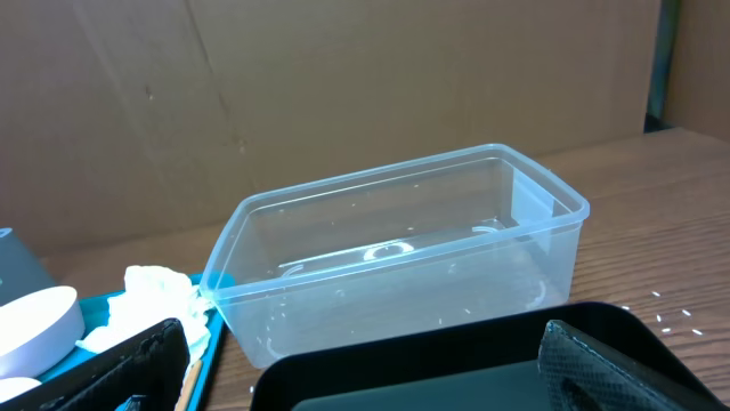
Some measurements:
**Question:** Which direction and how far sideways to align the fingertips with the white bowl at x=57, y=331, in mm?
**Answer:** left 304

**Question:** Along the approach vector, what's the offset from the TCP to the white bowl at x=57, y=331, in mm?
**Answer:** 205

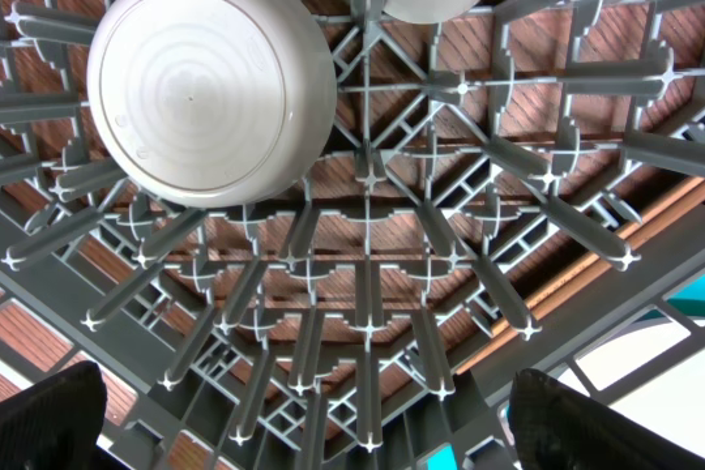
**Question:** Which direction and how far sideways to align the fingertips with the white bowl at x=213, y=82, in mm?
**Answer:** left 39

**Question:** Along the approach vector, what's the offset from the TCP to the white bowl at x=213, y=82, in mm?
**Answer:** 113

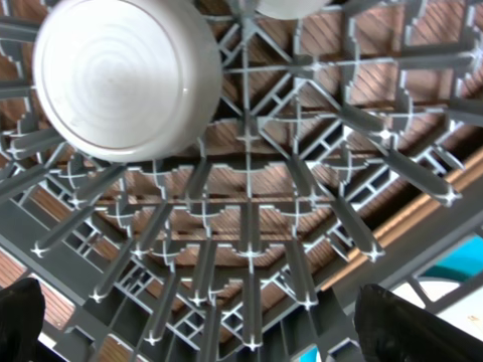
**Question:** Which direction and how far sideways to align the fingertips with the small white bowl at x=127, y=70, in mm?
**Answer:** left 40

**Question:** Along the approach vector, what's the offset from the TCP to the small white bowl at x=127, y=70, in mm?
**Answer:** 116

